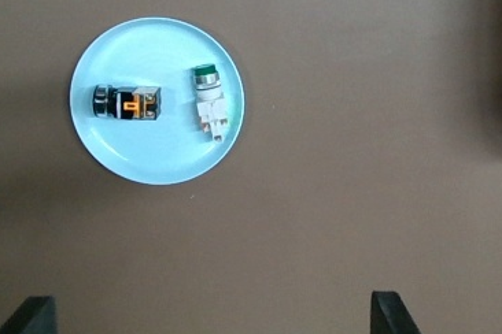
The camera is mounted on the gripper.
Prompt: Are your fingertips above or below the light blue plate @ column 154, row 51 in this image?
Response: below

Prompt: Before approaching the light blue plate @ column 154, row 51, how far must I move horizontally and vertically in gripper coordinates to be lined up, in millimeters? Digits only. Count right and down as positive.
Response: -94, -83

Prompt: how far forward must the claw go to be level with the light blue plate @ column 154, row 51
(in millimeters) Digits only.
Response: 411

